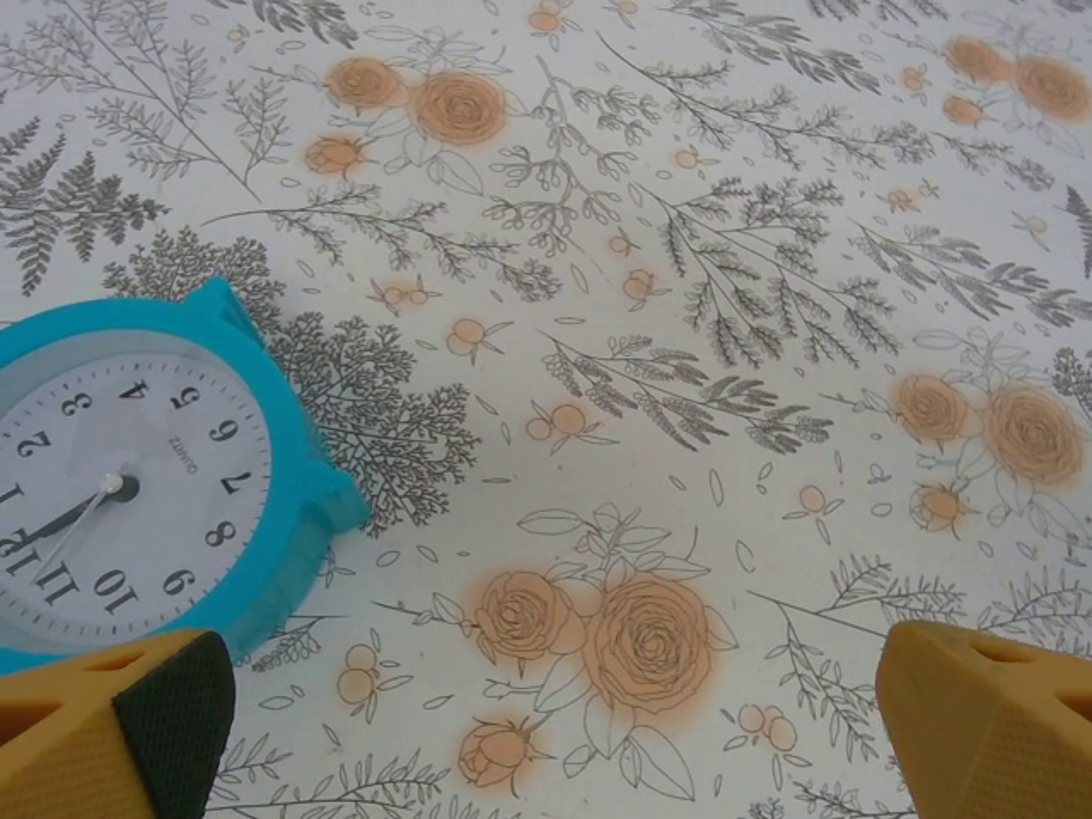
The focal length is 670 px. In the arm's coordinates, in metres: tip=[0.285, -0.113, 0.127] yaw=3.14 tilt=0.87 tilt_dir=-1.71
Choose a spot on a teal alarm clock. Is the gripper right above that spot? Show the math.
Teal alarm clock: pixel (176, 499)
Spot straight below the gripper: (491, 686)
Error right in the image ≈ -0.090 m
Error up in the image ≈ 0.047 m
Image right, in the arm's axes = (cos(yaw), sin(yaw)) = (cos(3.14), sin(3.14)) = (-1.000, 0.002)
Image up, in the arm's axes = (-sin(yaw), cos(yaw)) = (-0.002, -1.000)
Move = error right × image right + error up × image up = -0.090 × (-1.000, 0.002) + 0.047 × (-0.002, -1.000) = (0.090, -0.047) m
Goal = tip + move = (0.285, -0.113) + (0.090, -0.047) = (0.375, -0.160) m
Length of the move = √(0.090² + (-0.047)²) = 0.102 m
Lined up (within 0.02 m)? 0.102 ≥ 0.02, so no
